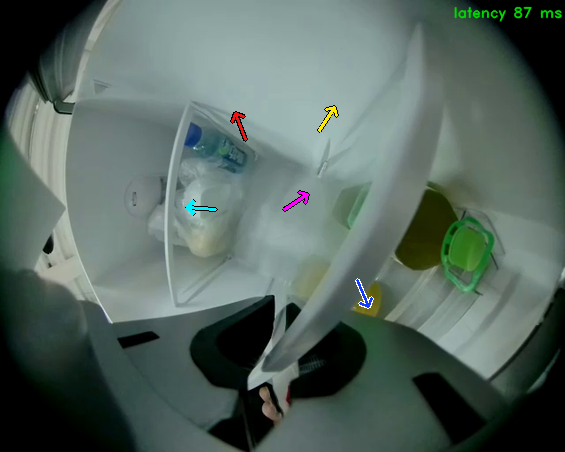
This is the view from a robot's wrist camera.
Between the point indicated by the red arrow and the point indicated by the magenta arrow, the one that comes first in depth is the point indicated by the red arrow.
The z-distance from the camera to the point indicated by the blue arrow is 17.1 cm.
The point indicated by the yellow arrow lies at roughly 8.2 cm from the camera.
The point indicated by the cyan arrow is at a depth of 23.3 cm.
